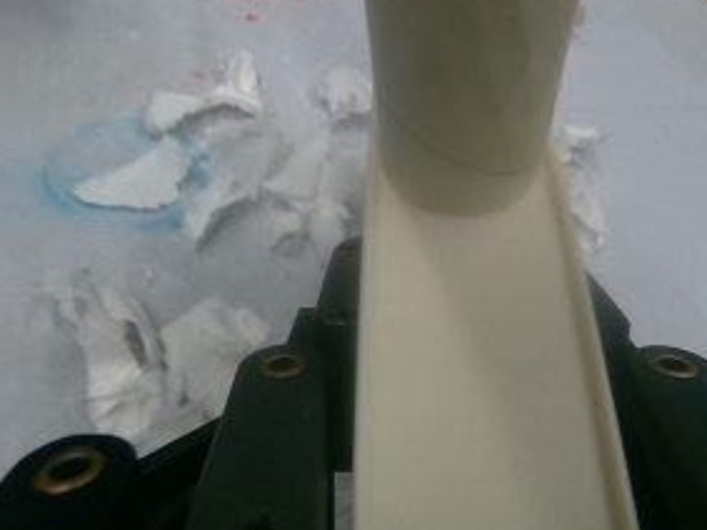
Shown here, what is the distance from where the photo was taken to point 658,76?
283 mm

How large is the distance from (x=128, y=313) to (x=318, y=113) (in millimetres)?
101

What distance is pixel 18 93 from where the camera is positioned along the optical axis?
0.179m

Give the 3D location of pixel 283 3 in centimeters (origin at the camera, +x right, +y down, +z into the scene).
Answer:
(-3.0, -11.4, 24.1)

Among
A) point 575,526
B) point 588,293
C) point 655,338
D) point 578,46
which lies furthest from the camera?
point 578,46

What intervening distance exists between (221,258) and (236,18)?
12.1 cm

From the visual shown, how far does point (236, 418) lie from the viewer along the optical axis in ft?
0.216

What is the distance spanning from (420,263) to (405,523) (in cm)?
3.8

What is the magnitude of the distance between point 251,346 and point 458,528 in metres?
0.090

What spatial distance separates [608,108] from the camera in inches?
9.92

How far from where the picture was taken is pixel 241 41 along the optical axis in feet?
0.718

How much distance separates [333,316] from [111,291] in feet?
0.277

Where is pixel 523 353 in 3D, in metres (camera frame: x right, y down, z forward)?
(0.024, 0.012, 0.073)

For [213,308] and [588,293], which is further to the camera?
[213,308]

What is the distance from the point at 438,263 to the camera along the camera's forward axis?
3.32 inches

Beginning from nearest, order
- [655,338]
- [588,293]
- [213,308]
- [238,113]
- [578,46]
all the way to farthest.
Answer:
[588,293]
[213,308]
[655,338]
[238,113]
[578,46]

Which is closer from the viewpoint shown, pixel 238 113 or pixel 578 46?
pixel 238 113

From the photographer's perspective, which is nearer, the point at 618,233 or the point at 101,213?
the point at 101,213

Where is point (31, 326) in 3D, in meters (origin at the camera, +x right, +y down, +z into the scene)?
(-0.077, 0.015, 0.137)

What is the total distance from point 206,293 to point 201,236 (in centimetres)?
2.0

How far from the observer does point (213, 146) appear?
18.3cm

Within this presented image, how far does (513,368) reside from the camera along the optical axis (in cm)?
7.2

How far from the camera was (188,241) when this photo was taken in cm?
16.0
